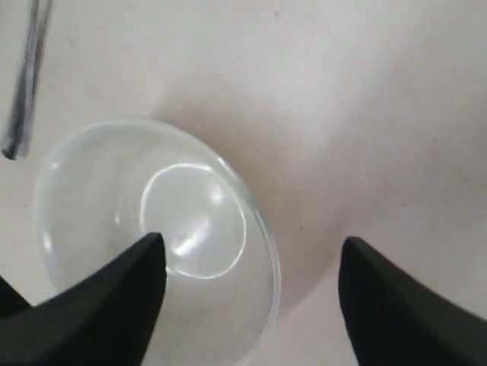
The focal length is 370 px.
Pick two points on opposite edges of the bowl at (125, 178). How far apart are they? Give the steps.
Actual size ≈ 12.9 cm
Opposite edges: (53, 150), (265, 332)
Apparent size = √((265 − 53)² + (332 − 150)²) = 279 px
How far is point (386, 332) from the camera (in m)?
0.09
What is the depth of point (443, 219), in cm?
17.5
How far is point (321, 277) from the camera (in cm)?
20.2
